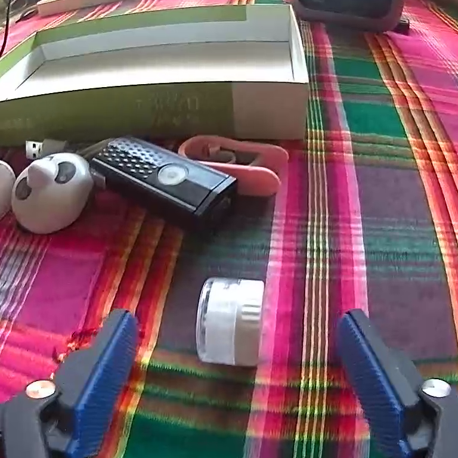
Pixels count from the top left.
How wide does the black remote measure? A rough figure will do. 27 millimeters
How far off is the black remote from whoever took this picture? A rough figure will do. 143 millimeters
